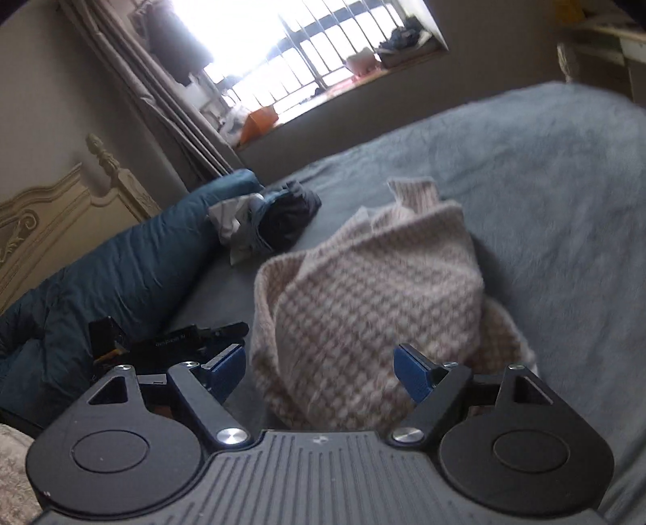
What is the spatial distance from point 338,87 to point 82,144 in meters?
1.535

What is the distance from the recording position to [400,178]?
0.675 meters

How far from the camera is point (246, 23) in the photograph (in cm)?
162.1

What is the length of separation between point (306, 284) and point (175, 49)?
204.0cm

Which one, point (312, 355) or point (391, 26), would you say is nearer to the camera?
point (312, 355)

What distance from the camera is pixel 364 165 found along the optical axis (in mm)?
840

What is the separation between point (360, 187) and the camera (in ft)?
2.443

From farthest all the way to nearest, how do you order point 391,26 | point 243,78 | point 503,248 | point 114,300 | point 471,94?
point 243,78 → point 391,26 → point 471,94 → point 114,300 → point 503,248

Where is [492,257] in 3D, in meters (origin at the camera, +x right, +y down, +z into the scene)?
(0.239, -0.025, 0.377)

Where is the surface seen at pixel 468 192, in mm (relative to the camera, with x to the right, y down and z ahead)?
(273, -155, 501)

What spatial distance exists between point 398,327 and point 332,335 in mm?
55

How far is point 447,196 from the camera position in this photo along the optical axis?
529 mm

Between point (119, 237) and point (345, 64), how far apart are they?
1692 millimetres

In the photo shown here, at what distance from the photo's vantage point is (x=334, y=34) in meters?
1.653

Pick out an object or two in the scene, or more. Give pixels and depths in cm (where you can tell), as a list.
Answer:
- teal duvet [121,263]: 78.5 cm
- carved headboard [49,214]

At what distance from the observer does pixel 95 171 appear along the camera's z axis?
118.0 centimetres

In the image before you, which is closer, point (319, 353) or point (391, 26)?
point (319, 353)

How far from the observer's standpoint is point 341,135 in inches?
61.46
